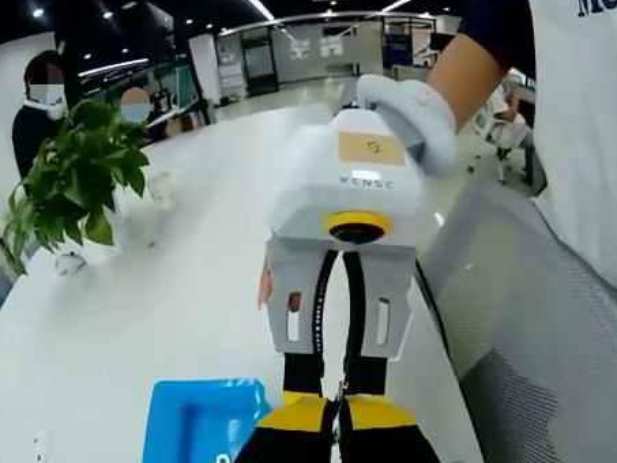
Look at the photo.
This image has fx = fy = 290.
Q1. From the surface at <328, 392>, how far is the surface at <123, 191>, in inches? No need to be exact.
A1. 41 in

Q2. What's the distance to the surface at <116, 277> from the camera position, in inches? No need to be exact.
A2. 19 in

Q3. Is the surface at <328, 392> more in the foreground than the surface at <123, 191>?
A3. yep

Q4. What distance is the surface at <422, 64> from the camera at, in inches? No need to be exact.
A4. 179 in

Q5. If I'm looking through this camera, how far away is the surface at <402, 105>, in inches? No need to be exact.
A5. 4 in

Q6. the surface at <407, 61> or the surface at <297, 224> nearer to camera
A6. the surface at <297, 224>

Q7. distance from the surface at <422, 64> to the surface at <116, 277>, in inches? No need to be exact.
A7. 230 in

